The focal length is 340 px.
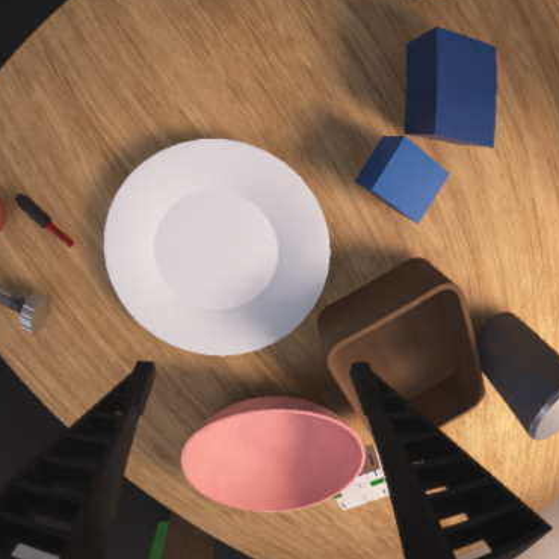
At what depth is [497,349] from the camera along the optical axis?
0.858 ft

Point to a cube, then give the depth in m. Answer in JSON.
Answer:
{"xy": [402, 177], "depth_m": 0.199}

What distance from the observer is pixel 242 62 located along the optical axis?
20.1cm

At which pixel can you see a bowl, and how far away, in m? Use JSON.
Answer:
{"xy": [272, 455], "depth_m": 0.346}

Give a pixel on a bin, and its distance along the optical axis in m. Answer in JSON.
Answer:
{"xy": [407, 340], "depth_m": 0.294}

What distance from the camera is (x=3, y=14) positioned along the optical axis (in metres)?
0.708

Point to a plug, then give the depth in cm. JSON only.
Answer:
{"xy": [41, 218], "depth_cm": 22.2}

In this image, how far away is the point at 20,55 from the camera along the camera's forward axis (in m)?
0.174

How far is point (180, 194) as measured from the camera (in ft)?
0.754

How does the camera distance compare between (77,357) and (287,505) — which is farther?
(287,505)

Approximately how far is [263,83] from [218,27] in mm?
55

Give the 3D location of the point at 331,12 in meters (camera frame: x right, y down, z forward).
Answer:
(0.044, -0.190, 0.188)

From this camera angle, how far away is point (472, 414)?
35.2cm

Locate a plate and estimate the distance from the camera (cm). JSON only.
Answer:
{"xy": [216, 247], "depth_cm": 24.9}

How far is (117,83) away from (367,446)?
0.436m

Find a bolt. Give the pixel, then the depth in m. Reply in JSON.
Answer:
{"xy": [32, 307], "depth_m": 0.231}

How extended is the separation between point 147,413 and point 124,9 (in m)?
0.378

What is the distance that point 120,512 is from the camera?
6.369 feet

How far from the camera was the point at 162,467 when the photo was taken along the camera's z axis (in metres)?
0.361

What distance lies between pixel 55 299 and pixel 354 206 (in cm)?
27.5

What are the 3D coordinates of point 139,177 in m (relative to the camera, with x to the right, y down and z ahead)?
(-0.097, -0.072, 0.213)
